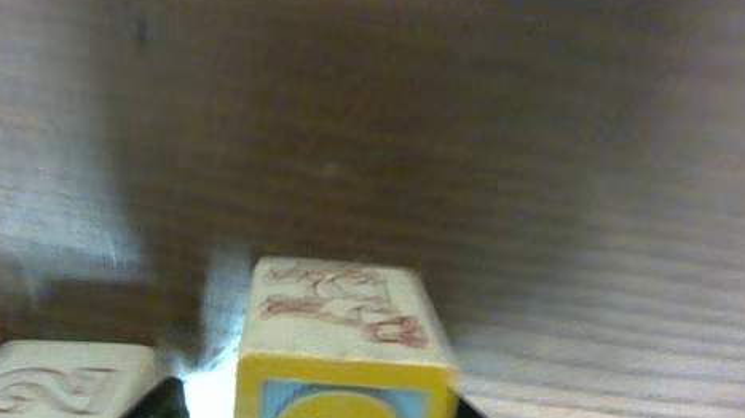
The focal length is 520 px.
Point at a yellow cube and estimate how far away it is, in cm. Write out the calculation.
Pixel: (348, 375)
Endpoints: (239, 381), (455, 395)
Apparent size = √((455 - 239)² + (395 - 381)²) = 216 px
Physical size ≈ 2.9 cm
Distance = focal length × physical size / apparent size = 520 × 2.9 / 216 = 7.0 cm
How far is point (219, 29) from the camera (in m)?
0.082
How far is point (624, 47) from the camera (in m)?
0.083
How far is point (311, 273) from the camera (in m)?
0.091
